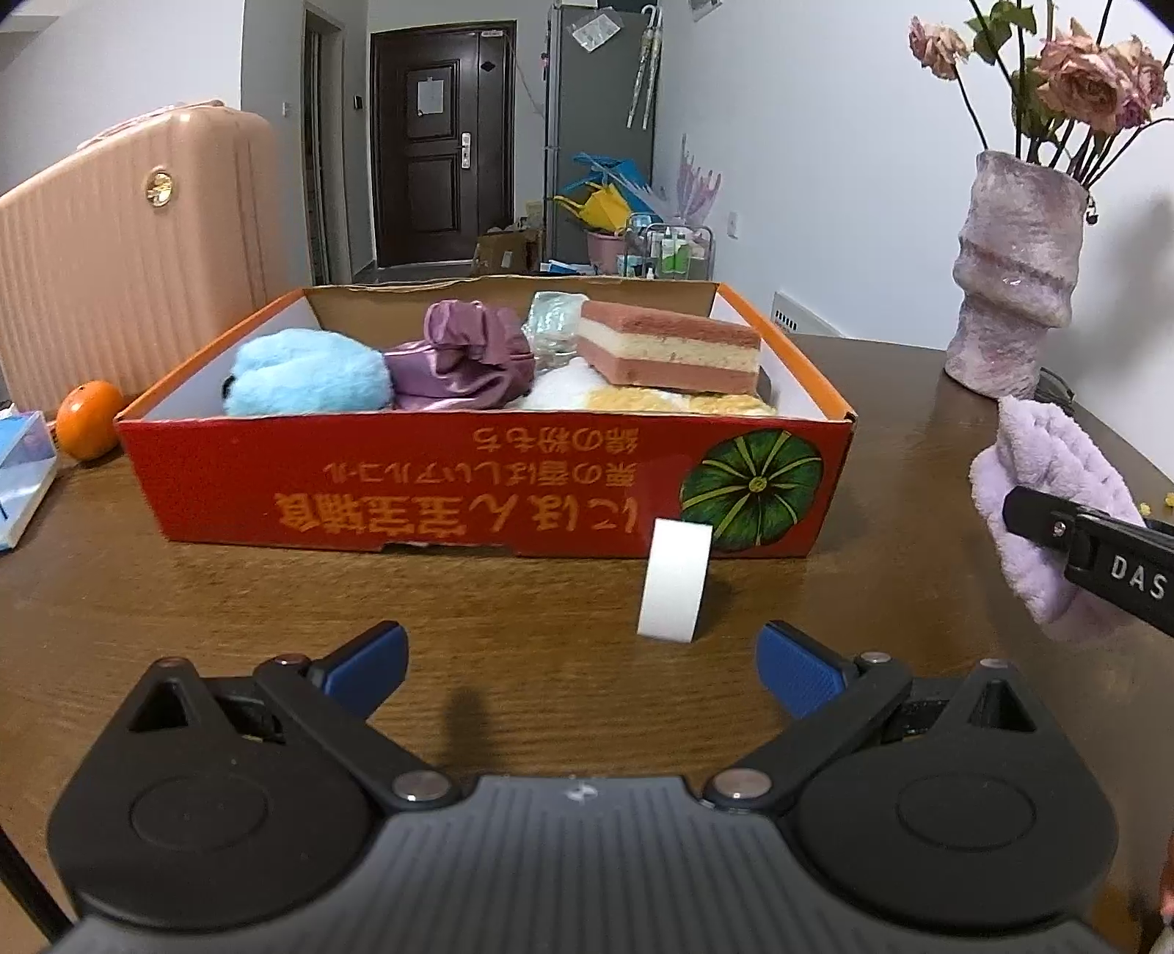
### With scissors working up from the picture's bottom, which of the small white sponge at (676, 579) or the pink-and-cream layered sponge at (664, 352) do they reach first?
the small white sponge

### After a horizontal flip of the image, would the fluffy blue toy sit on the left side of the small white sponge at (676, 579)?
no

